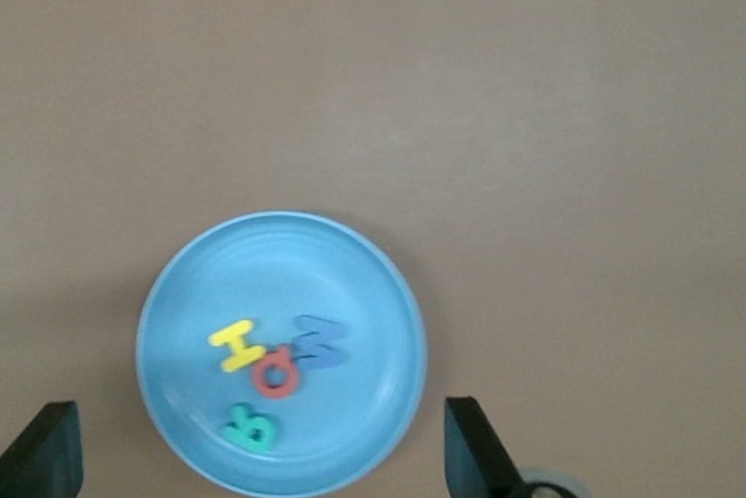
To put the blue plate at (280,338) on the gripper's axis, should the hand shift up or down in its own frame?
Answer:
Down
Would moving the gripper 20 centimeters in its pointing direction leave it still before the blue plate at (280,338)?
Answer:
Yes
